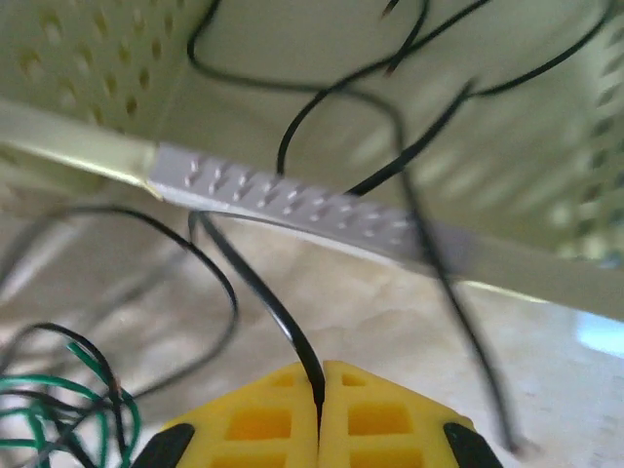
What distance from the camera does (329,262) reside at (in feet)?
0.563

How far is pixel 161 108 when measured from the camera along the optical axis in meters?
0.184

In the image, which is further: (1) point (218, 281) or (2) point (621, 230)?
(1) point (218, 281)

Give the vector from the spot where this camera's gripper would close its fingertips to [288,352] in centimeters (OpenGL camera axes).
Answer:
(-1.1, -1.4, -7.1)

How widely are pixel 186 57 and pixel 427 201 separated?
138 mm

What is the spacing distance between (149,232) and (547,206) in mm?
181

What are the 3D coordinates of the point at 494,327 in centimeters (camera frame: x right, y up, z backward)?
(7.8, -3.8, -16.3)

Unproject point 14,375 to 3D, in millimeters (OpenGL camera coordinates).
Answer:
(-131, -60, -166)

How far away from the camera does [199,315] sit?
0.169 m

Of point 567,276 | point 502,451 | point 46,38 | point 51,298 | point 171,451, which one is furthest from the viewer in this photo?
point 51,298

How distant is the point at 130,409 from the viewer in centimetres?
16.0

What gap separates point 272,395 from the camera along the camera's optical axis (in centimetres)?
7.3

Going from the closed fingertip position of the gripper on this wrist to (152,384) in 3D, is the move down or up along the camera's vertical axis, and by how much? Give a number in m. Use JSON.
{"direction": "down", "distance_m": 0.028}

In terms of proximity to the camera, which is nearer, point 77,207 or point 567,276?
point 567,276

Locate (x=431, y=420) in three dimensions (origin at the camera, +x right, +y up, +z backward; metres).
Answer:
(0.020, -0.031, -0.065)

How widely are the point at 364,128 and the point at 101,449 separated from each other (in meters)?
0.179

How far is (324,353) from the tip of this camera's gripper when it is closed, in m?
0.072

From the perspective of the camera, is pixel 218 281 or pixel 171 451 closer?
pixel 171 451

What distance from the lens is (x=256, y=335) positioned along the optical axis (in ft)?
0.545

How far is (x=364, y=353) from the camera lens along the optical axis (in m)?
0.163

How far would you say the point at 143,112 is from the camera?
6.85 inches

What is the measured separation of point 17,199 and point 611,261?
25.2 cm

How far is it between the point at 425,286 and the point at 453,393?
0.149 ft

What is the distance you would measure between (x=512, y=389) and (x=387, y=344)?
0.054 metres

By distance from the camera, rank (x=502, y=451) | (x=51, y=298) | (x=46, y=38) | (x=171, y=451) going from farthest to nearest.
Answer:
(x=51, y=298), (x=502, y=451), (x=46, y=38), (x=171, y=451)

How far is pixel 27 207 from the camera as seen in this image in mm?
183

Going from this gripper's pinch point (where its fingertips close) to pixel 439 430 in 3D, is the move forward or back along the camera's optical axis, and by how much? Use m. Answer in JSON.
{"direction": "back", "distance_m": 0.032}
